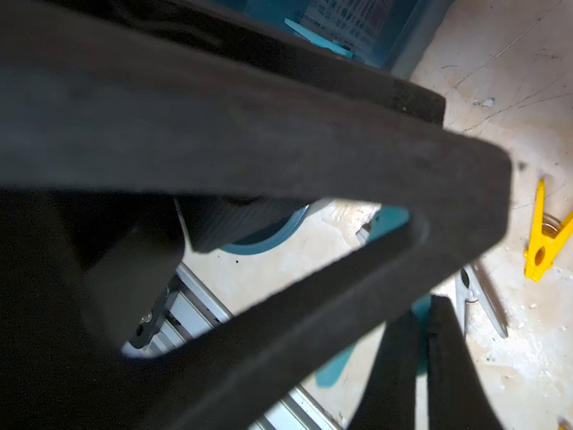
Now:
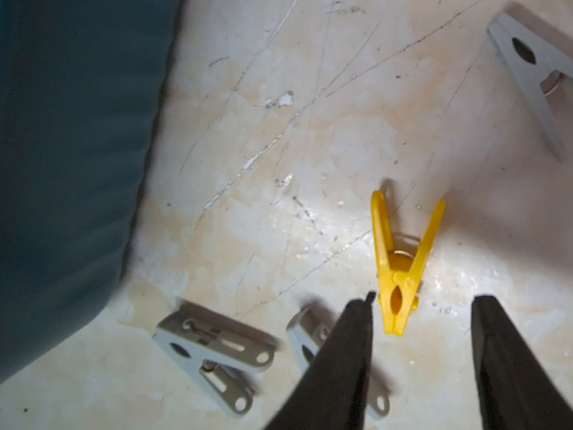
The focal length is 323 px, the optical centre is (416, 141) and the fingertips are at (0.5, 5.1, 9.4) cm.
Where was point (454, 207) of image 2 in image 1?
out of view
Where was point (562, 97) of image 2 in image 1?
out of view
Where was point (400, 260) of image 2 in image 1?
[548, 230]
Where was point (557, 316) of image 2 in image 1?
out of view
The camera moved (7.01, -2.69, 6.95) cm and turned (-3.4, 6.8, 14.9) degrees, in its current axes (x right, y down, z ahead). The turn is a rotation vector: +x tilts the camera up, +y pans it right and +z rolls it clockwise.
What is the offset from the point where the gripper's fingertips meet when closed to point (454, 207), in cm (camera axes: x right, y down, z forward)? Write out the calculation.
Match in image 1: out of view, so can't triangulate
Depth: about 13.7 cm
Right of the camera: about 1.6 cm
Down from the camera: about 2.6 cm
From the fingertips = (right, down, depth) - fingertips = (1.6, 2.6, 13.7) - (0.5, 5.1, 9.4) = (1.1, -2.5, 4.3) cm
Would the fingertips close on that exact spot? no
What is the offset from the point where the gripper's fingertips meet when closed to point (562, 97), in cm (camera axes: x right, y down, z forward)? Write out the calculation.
Match in image 1: out of view, so can't triangulate
Depth: about 12.7 cm
Right of the camera = (x - centre x) * depth / focal length = (562 - 416) * 12.7 / 323 = 5.7 cm
Down from the camera = (y - centre y) * depth / focal length = (97 - 141) * 12.7 / 323 = -1.7 cm
From the fingertips = (right, down, depth) - fingertips = (5.7, -1.7, 12.7) - (0.5, 5.1, 9.4) = (5.2, -6.8, 3.3) cm
Would the fingertips close on that exact spot? no
